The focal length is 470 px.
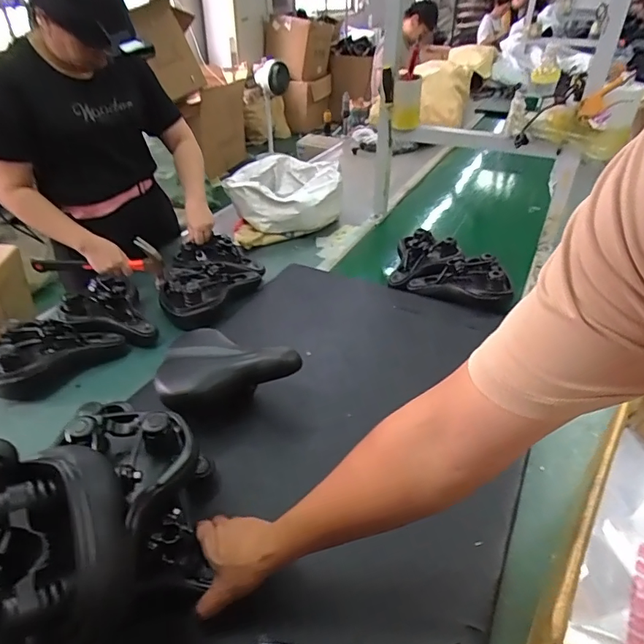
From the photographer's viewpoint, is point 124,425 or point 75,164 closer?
point 124,425

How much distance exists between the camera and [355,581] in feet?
2.078

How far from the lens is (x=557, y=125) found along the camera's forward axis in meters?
1.209

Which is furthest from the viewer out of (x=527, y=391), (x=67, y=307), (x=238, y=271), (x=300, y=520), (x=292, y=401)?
(x=238, y=271)

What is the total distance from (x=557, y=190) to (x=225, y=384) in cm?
106.0

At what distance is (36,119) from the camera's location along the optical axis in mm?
1164

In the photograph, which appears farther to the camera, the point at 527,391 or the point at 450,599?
the point at 450,599

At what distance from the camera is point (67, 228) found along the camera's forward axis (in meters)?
1.164

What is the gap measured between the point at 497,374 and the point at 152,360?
851 millimetres

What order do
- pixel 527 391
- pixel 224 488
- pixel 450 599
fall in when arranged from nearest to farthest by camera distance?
pixel 527 391 → pixel 450 599 → pixel 224 488

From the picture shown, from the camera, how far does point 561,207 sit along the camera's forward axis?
130.8 cm

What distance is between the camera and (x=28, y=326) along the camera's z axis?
958 millimetres

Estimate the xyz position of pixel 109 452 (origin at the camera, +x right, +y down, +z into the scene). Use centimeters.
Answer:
(-28.4, 17.4, 62.5)

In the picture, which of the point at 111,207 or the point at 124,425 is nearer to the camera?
the point at 124,425

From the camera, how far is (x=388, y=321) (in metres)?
1.074

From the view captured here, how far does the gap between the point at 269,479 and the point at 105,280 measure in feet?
2.149

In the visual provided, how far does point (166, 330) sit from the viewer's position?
3.494 ft

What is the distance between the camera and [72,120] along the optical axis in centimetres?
117.3

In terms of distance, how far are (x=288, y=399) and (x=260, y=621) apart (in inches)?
14.57

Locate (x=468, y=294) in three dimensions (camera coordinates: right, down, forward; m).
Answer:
(0.348, -0.065, 1.112)

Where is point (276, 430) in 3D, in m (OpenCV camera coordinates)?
(-0.080, 0.191, 0.825)

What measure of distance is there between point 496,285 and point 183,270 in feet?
2.501

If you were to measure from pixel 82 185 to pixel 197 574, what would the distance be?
3.738ft
